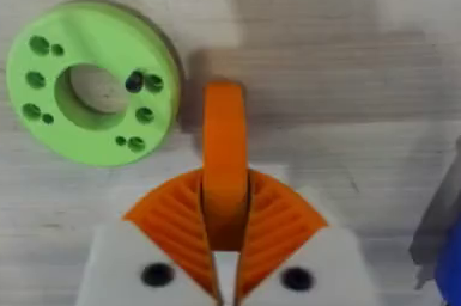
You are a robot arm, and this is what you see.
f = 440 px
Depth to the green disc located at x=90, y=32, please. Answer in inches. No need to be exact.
Roughly 8 in.
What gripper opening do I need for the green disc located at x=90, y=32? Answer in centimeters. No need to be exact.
Around 8 cm, I'd say.
